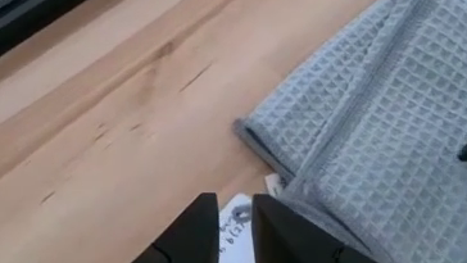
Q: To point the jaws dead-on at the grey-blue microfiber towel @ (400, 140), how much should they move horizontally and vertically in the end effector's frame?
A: 10.7 cm to the right and 2.5 cm down
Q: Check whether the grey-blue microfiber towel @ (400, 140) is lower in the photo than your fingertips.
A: no
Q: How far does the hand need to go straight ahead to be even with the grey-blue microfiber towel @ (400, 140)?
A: ~13.0 cm
